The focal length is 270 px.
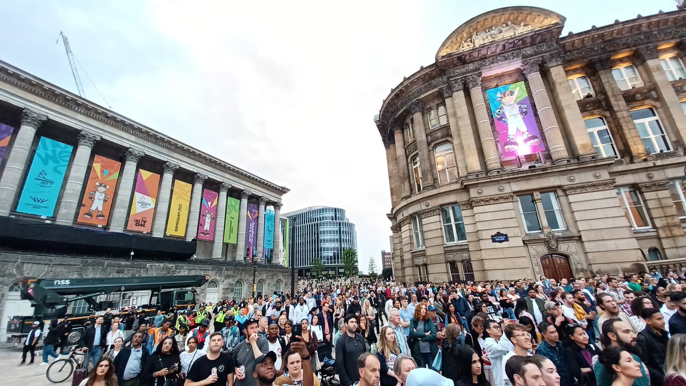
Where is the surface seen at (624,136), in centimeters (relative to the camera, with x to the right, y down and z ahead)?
(2206, -439, 2094)

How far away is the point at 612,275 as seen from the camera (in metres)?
16.3

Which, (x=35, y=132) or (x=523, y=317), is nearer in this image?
(x=523, y=317)

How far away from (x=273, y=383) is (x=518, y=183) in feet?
70.7

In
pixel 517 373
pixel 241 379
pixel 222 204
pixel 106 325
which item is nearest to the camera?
pixel 517 373

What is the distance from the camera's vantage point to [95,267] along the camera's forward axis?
72.6 feet

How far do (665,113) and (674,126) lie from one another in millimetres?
1413

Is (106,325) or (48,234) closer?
(106,325)

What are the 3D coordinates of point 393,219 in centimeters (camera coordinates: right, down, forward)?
(656, 345, 3506)

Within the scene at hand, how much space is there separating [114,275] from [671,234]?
42.4m

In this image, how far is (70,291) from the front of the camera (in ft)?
51.1

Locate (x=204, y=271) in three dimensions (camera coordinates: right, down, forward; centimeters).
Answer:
(-1631, 921, 3144)

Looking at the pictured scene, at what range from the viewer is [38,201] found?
2148 centimetres

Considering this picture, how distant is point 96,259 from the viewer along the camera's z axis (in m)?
22.3

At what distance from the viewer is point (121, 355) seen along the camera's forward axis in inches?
229

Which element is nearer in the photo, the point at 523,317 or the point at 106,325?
the point at 523,317

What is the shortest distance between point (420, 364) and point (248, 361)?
4333 mm

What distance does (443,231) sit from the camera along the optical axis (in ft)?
73.5

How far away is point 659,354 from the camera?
4051 mm

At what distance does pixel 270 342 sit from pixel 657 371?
21.3ft

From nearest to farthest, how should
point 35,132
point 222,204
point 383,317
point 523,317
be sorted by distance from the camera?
point 523,317
point 383,317
point 35,132
point 222,204

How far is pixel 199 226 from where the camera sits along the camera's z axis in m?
34.4

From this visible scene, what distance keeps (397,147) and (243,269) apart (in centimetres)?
2600
